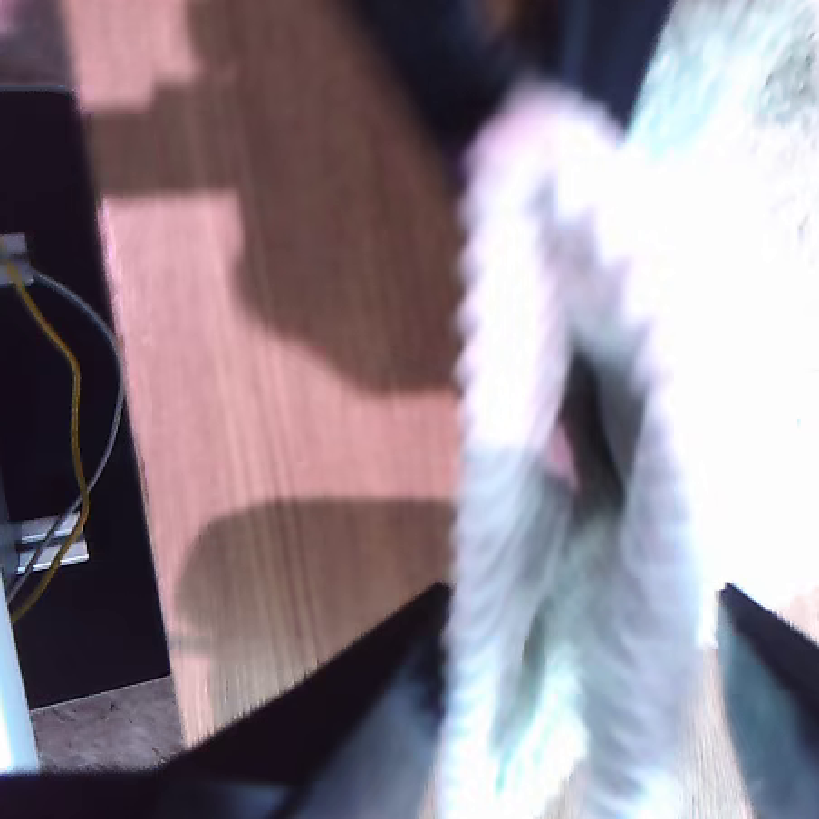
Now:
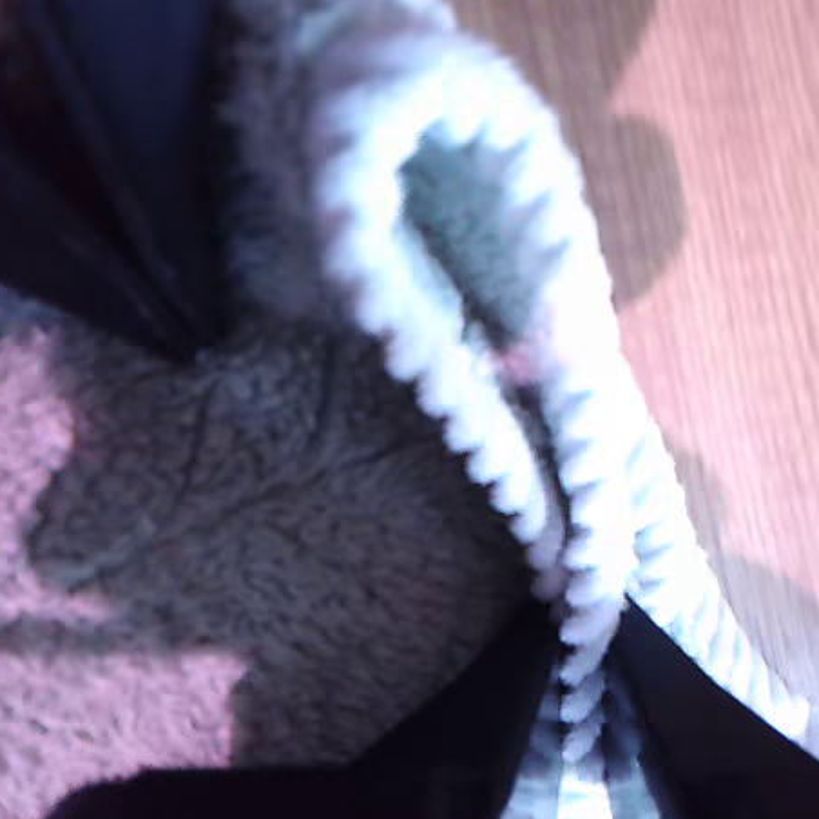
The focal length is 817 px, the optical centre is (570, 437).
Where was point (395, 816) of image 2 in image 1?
on the gripper
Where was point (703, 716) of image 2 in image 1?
on the gripper
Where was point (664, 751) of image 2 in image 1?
on the gripper
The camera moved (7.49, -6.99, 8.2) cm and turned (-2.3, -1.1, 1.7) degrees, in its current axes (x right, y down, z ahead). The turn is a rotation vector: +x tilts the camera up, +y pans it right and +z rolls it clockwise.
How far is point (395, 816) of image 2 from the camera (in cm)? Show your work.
Same point in image 1: it moves with the camera, so can't triangulate
Estimated depth ≈ 5.4 cm
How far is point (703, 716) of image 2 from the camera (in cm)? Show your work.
Same point in image 1: it moves with the camera, so can't triangulate
Estimated depth ≈ 8.8 cm
